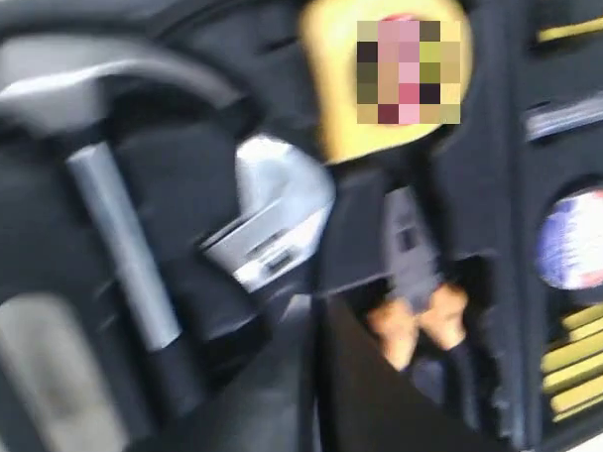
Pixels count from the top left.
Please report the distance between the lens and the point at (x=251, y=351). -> 19.9 centimetres.
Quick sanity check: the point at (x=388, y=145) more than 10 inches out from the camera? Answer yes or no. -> No.
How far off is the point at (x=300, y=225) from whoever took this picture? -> 18.5 centimetres.
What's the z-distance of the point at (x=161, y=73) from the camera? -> 15.7 centimetres.
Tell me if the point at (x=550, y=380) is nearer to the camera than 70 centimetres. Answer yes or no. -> Yes.
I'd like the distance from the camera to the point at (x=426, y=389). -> 24.8 centimetres.
